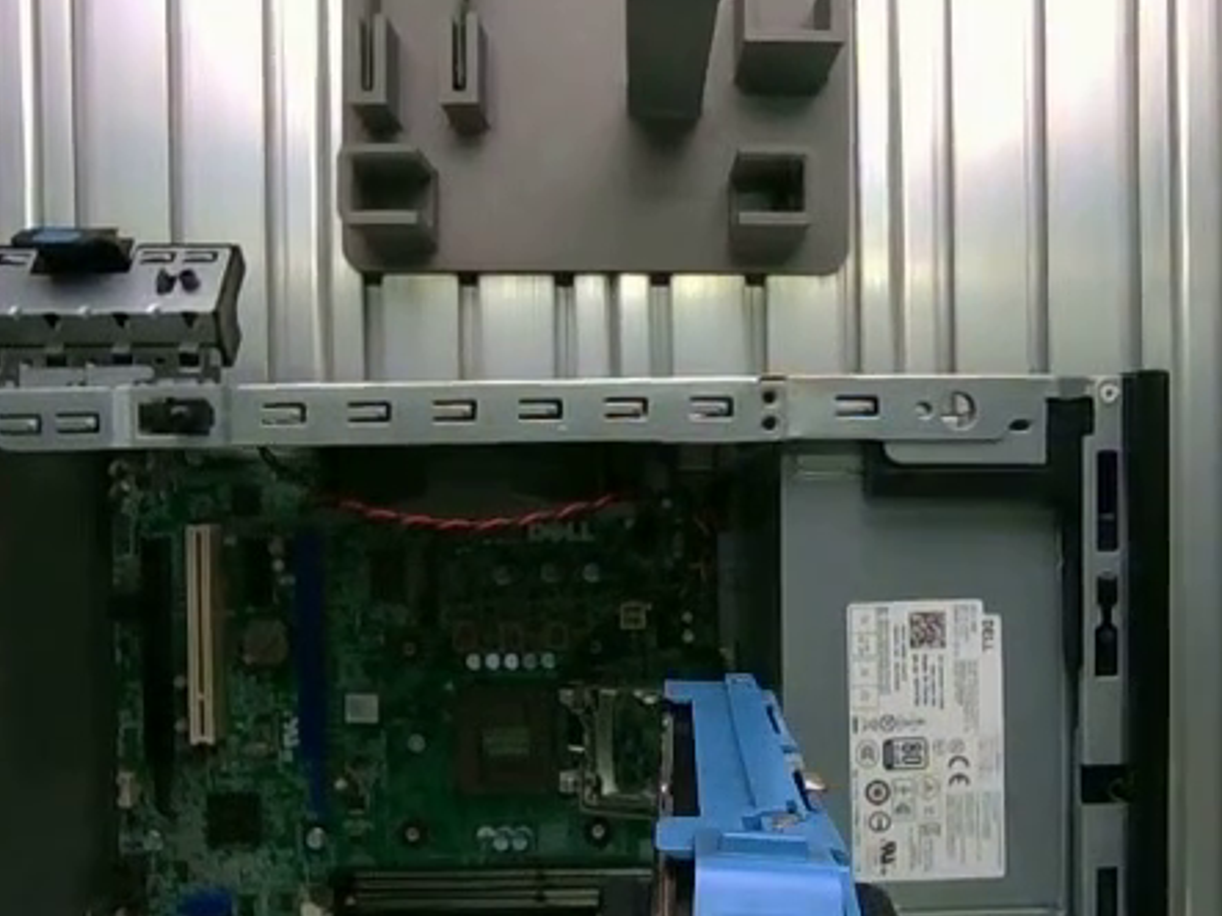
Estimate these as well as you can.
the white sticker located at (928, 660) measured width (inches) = 1.6
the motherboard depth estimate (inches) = 17.2
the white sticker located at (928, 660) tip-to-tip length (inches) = 3.0
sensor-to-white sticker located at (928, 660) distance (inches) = 11.7
